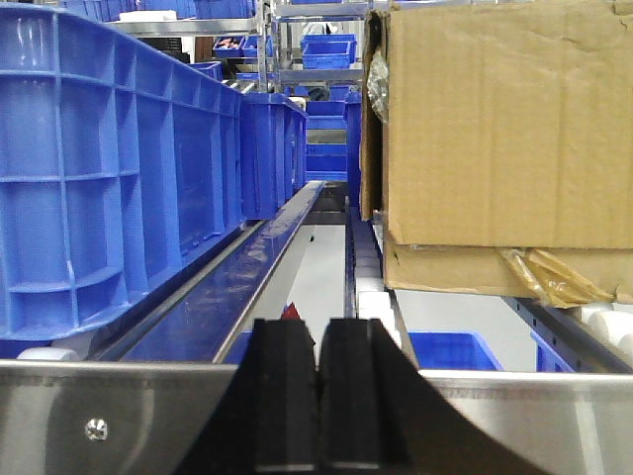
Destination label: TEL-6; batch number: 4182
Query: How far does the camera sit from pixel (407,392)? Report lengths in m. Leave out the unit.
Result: 0.085
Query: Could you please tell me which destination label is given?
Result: The destination label is TEL-6.
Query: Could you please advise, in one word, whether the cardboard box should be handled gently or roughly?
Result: Gently
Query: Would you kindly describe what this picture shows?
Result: A dark gripper at the bottom edge faces a metal-framed track with a blue plastic container on the left, a worn brown box on the right, and more blue containers in the background.
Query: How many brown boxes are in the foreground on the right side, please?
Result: Just one
